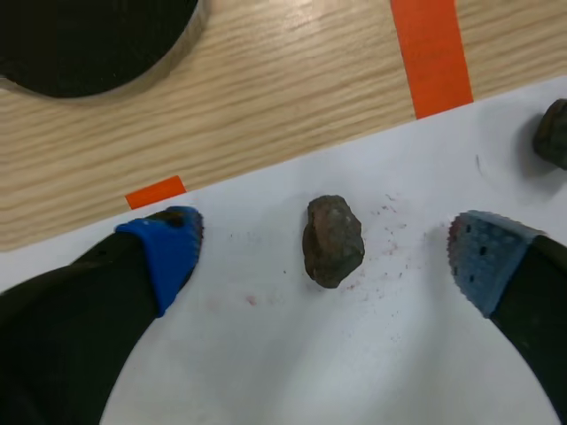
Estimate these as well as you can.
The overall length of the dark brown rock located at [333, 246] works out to 3 centimeters.
